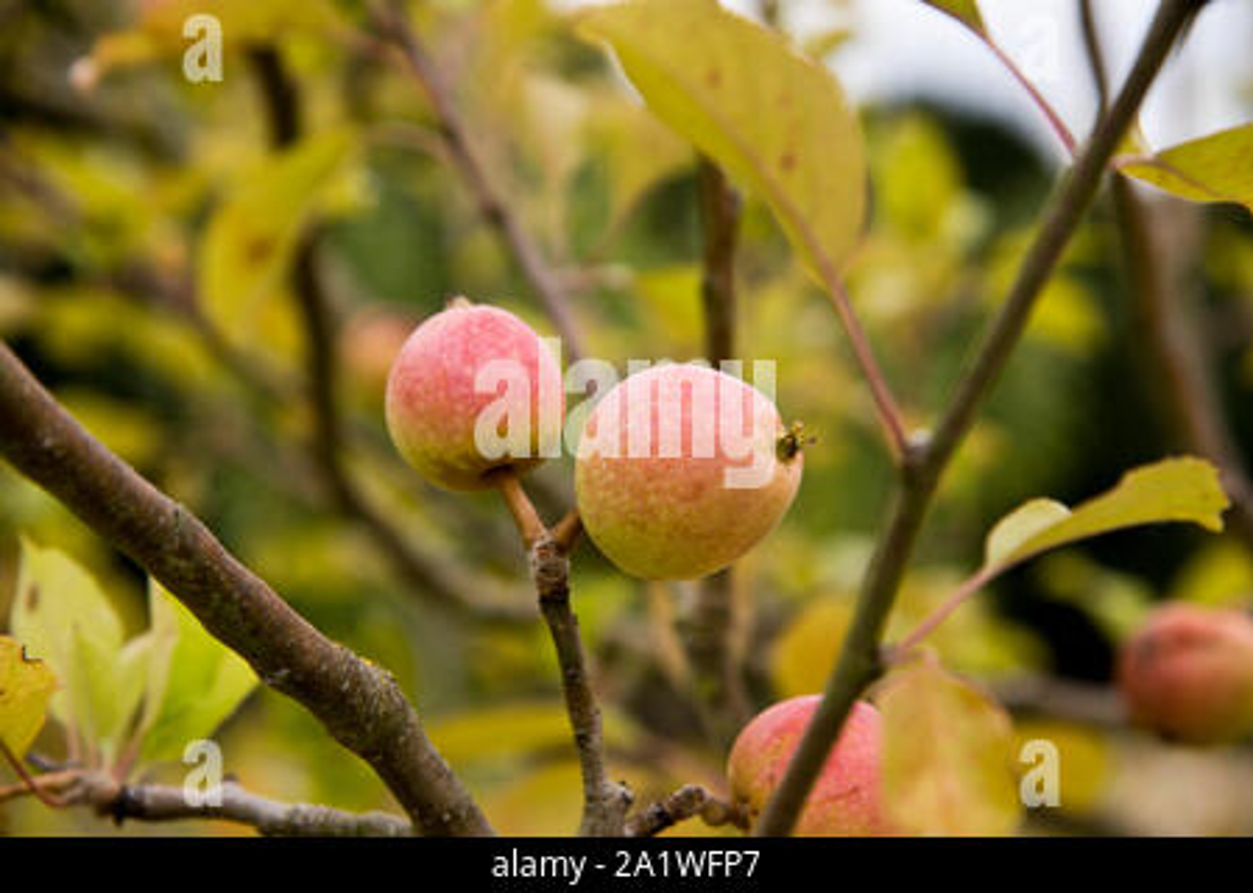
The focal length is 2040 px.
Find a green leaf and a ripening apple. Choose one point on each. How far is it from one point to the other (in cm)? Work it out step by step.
Green leaf: at (1112, 512), depth ≈ 37.1 cm
Ripening apple: at (685, 473), depth ≈ 34.8 cm
Offset in the image plane ≈ 7.9 cm
Depth offset = 37.1 - 34.8 = 2.3 cm
Distance = √(offset in the image plane² + depth offset²) = √(7.9² + 2.3²) = 8.2 cm
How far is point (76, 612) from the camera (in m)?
0.431
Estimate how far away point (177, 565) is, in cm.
32.1
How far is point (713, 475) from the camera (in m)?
0.348
